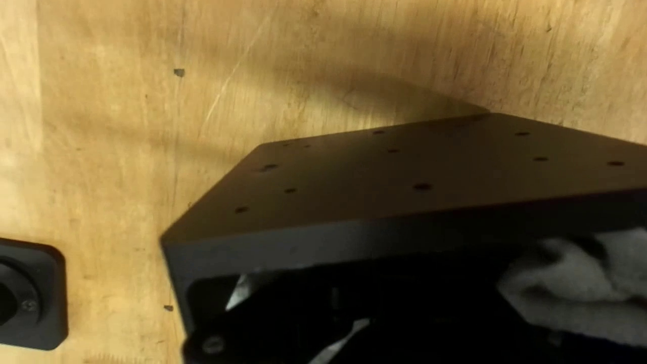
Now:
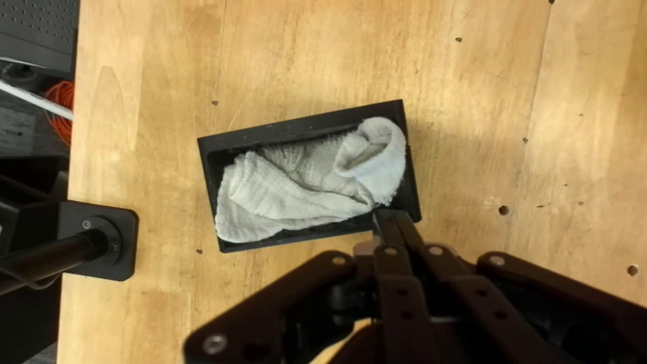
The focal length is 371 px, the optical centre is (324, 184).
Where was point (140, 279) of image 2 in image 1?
[79, 343]
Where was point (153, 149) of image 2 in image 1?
[75, 150]
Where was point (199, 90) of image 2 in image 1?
[149, 48]
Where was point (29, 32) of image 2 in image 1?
out of view
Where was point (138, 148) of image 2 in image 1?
[48, 148]
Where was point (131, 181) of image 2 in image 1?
[43, 201]
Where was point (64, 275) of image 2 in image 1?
out of view
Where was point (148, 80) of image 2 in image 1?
[51, 24]
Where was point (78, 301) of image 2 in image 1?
out of view
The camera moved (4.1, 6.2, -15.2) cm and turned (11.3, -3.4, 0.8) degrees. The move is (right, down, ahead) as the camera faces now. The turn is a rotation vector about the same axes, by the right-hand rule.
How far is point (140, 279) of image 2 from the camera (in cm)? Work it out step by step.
Match in image 1: (79, 343)
Lens distortion: small
With the camera's turn undone = (79, 343) rotated by (-11.3, 3.4, -0.8) degrees = (87, 434)
Shift in y = 434 - 279 = 155 px
Pixels from centre = 434 - 184 = 250 px
Depth = (focal length * move down - pixels from centre * move ahead) / shift = (371 * 6.2 - 250 * (-15.2)) / 155 = (2300.2 - (-3800)) / 155 = 6100.2 / 155 = 39.4 cm
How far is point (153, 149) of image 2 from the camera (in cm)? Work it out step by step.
Match in image 1: (75, 150)
Lens distortion: small
With the camera's turn undone = (75, 150) rotated by (-11.3, 3.4, -0.8) degrees = (105, 227)
Shift in y = 227 - 149 = 78 px
Pixels from centre = 227 - 184 = 43 px
Depth = (focal length * move down - pixels from centre * move ahead) / shift = (371 * 6.2 - 43 * (-15.2)) / 78 = (2300.2 - (-653.6)) / 78 = 2953.8 / 78 = 37.9 cm
